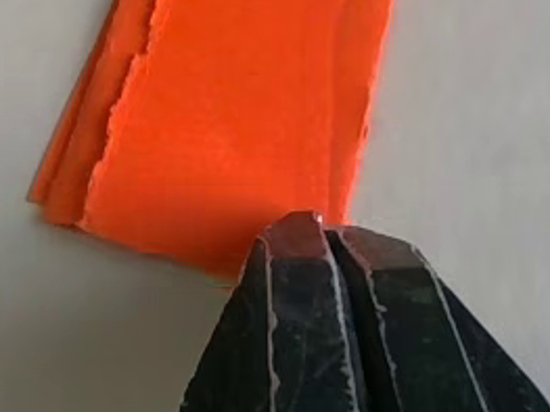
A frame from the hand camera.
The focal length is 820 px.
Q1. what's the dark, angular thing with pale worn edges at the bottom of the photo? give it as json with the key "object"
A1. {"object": "gripper jaws"}

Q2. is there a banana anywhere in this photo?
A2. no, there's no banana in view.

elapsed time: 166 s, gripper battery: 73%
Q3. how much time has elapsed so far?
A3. 166 s

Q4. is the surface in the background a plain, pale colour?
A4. yes, it's a plain pale grey.

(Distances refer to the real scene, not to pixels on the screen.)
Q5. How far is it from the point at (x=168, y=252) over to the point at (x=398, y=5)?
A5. 2.0 inches

